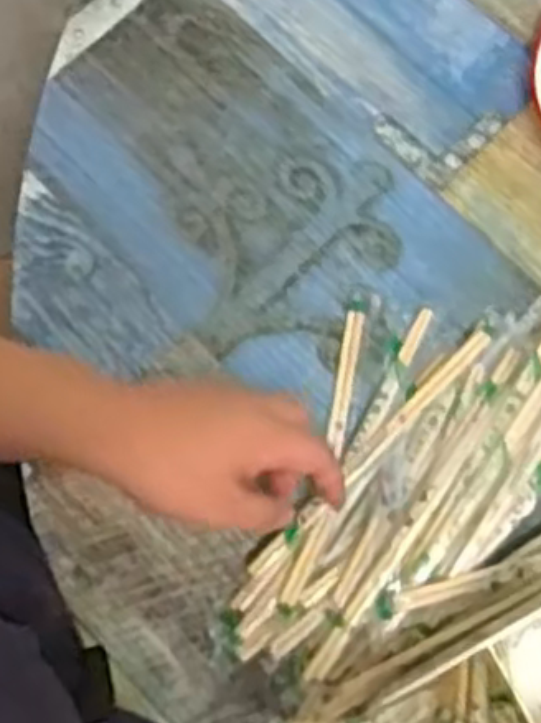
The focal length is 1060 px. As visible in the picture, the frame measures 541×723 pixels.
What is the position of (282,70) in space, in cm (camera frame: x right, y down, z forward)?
(0.8, -20.0, 71.3)

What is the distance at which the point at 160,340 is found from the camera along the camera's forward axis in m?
0.68

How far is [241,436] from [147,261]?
19.7 cm

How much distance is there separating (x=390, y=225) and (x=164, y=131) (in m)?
0.17

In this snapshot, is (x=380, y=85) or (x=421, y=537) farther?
(x=380, y=85)

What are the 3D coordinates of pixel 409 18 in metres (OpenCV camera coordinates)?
(0.096, -0.237, 0.709)

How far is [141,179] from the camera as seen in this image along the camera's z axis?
2.324 feet

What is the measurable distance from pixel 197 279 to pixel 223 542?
163 mm

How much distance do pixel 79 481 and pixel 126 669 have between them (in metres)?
0.11

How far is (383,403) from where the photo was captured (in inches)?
25.50

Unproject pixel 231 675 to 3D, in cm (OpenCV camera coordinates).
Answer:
(-2.0, 17.4, 63.6)

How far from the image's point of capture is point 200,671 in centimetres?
64.0

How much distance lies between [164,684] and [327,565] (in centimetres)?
11.5

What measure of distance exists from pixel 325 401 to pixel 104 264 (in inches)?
6.70

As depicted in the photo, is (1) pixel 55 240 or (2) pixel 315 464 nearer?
(2) pixel 315 464

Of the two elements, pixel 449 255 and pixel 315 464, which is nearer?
pixel 315 464

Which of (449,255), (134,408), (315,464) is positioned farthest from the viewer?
(449,255)

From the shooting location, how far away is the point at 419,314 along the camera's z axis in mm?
659

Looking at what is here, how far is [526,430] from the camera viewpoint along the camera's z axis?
0.61m

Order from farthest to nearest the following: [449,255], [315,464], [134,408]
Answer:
[449,255] > [315,464] > [134,408]

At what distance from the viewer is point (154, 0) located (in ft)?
2.38

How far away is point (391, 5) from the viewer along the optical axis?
712 mm

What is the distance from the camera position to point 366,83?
0.71 m
